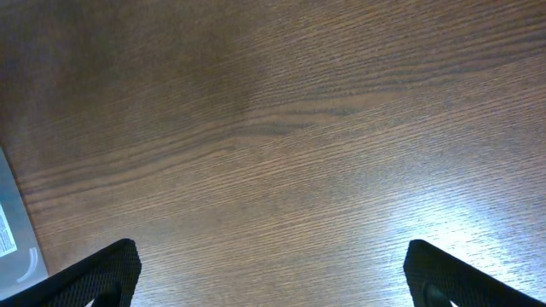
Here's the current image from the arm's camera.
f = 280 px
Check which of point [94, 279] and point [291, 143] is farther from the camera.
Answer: point [291, 143]
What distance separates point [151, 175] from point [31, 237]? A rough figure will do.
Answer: roughly 5 inches
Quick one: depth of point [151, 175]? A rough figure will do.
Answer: roughly 10 inches
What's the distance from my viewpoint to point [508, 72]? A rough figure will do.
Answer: roughly 8 inches
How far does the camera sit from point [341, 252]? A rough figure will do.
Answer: roughly 9 inches
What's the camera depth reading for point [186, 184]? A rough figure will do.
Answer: roughly 9 inches
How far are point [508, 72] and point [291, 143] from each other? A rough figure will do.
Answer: roughly 7 inches
